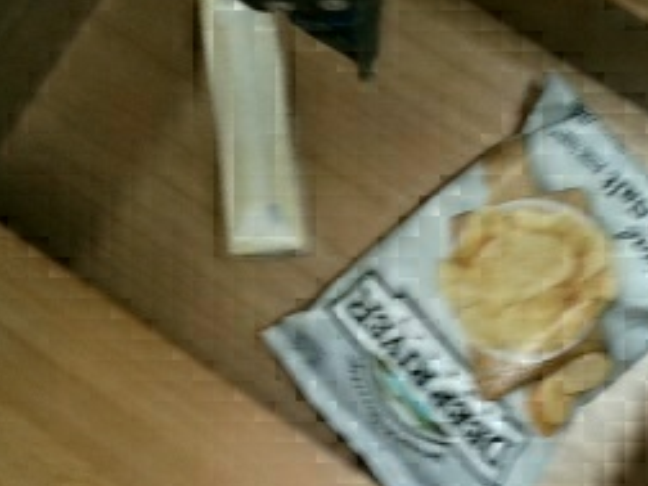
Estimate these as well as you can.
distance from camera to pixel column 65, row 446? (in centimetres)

28 centimetres

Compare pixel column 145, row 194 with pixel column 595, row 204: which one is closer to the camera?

pixel column 595, row 204

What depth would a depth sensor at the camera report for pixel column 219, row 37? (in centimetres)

35 centimetres

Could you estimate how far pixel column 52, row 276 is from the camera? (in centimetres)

28 centimetres

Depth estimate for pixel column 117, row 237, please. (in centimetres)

38 centimetres

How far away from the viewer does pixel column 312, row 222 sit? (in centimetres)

37 centimetres

